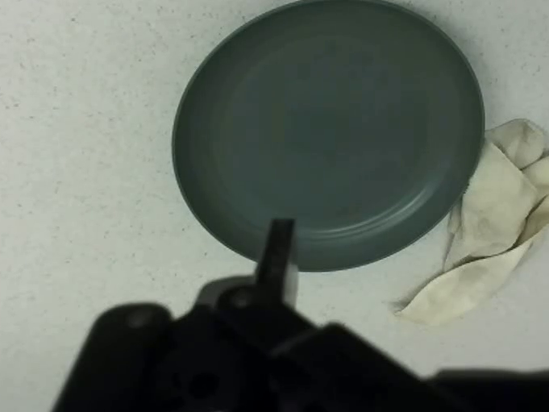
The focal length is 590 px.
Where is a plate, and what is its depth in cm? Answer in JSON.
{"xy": [336, 122], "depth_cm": 49.3}
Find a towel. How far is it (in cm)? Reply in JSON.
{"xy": [488, 210], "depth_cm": 51.4}
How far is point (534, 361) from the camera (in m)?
0.720
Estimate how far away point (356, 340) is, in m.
0.096
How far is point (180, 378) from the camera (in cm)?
11.2
